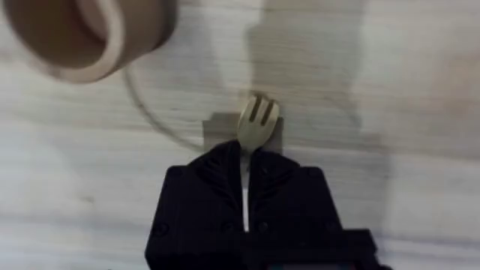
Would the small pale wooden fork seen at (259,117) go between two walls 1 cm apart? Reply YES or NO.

NO.

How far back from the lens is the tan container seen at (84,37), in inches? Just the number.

6.1

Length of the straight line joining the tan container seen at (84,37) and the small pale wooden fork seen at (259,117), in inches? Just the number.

4.7

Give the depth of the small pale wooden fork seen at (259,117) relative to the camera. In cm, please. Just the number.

20.1

